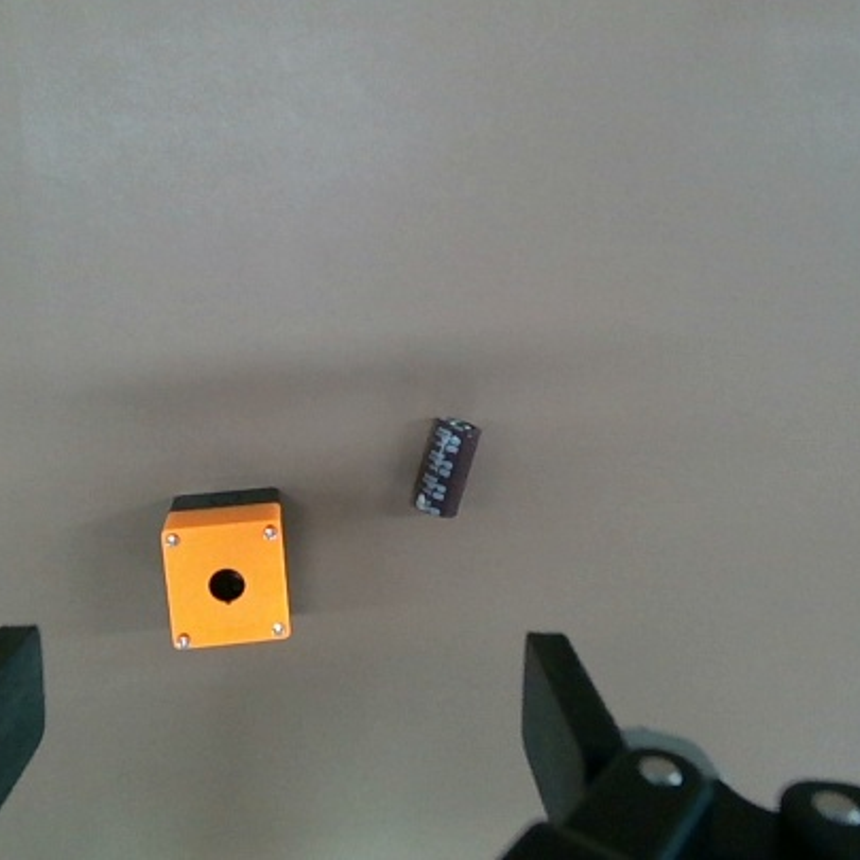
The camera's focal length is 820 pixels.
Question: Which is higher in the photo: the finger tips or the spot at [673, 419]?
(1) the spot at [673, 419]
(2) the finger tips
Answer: 1

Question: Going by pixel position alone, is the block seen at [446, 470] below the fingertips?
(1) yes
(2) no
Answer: 2

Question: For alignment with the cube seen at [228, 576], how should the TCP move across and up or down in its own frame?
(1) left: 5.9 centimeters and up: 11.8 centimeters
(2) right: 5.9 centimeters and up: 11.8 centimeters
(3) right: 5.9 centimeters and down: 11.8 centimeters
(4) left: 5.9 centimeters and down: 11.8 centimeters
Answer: 4

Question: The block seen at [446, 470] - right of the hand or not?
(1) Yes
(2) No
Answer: 1

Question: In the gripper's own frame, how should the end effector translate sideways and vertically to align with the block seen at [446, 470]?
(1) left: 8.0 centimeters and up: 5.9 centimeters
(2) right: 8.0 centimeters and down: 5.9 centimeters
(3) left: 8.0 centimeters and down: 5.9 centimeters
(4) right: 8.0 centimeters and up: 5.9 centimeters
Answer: 2

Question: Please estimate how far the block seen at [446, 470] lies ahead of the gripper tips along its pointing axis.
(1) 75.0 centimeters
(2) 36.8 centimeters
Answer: 2

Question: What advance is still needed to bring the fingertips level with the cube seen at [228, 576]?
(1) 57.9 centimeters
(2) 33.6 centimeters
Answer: 2

